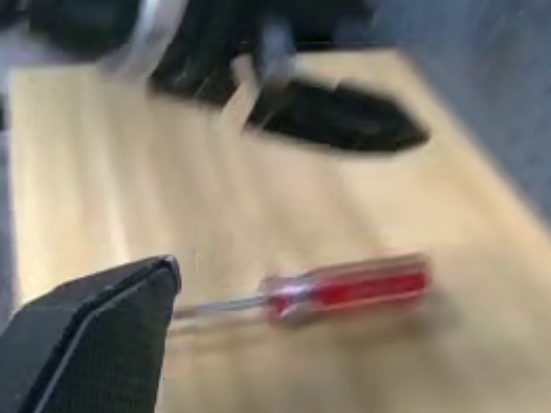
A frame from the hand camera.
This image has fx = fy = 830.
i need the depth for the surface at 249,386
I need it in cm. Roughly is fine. around 37 centimeters
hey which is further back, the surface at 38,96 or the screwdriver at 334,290 the surface at 38,96
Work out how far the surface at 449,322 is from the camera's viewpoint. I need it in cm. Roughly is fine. around 40 centimeters
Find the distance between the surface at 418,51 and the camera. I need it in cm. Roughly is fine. around 61 centimeters
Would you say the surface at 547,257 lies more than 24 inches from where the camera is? no
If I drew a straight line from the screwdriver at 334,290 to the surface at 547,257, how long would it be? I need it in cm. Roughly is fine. around 13 centimeters
